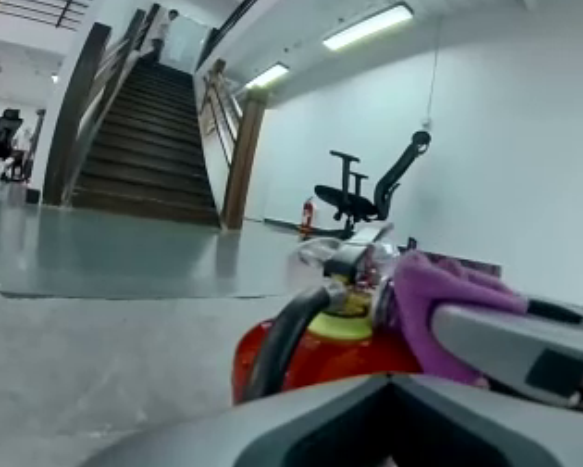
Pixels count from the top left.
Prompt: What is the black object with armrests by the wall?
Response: It is an office chair.

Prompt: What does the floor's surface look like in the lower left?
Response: Mottled grey, like concrete

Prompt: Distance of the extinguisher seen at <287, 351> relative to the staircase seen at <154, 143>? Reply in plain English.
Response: Around 3.32 meters.

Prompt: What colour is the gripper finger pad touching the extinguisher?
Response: Purple

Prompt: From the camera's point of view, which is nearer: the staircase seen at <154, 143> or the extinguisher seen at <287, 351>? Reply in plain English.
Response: The extinguisher is closer to the camera.

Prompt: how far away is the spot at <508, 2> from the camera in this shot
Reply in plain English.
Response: Its depth is about 1.56 meters.

